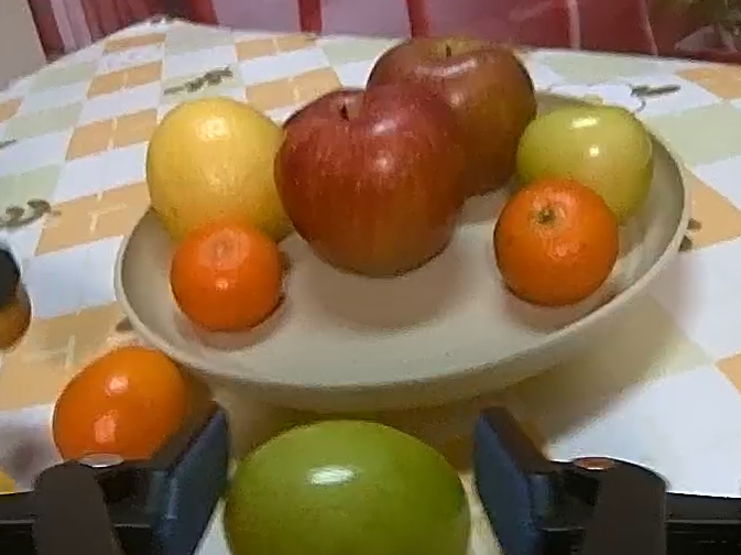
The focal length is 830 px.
**Question:** If the green apple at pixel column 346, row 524 were pushed straight toward the tangerine at pixel column 126, row 400, which way would it move from the camera's view, left or right? Answer in JSON.
**Answer:** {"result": "left"}

**Question:** A cursor meant for the tangerine at pixel column 126, row 400 was placed on the small orange fruit at pixel column 554, row 231 by mistake. Which direction, as seen in this photo, corrects it: left or right? Answer in JSON.
**Answer:** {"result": "left"}

**Question:** Suppose you list the objects from nearest to farthest relative to the camera. Is the small orange fruit at pixel column 554, row 231 listed earlier than the green apple? Answer in JSON.
**Answer:** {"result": "no"}

**Question:** Sweeping your eyes right to left across the picture, which one do you see second, the small orange fruit at pixel column 554, row 231 or the green apple? Answer in JSON.
**Answer:** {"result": "the green apple"}

